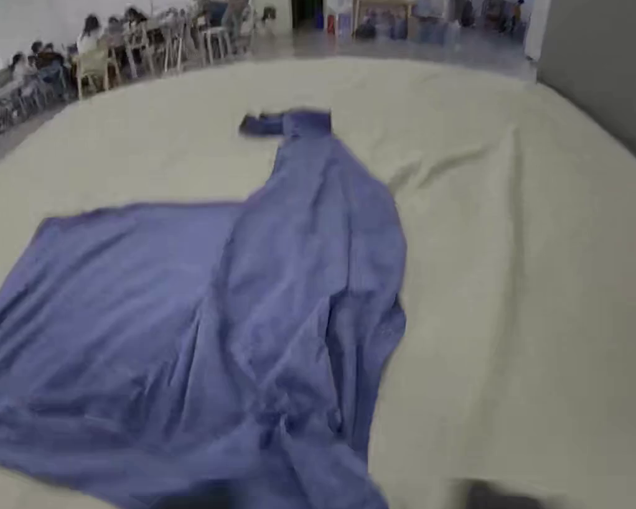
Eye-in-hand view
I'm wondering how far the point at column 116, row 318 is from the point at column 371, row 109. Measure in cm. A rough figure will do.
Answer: Around 60 centimetres.
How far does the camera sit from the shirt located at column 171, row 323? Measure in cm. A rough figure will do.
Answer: Depth: 29 centimetres.
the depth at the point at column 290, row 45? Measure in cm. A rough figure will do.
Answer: About 515 centimetres.
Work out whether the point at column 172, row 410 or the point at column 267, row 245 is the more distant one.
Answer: My answer is the point at column 267, row 245.
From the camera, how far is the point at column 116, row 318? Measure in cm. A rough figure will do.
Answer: Depth: 30 centimetres.
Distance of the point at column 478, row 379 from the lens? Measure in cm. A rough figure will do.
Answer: 24 centimetres, roughly.
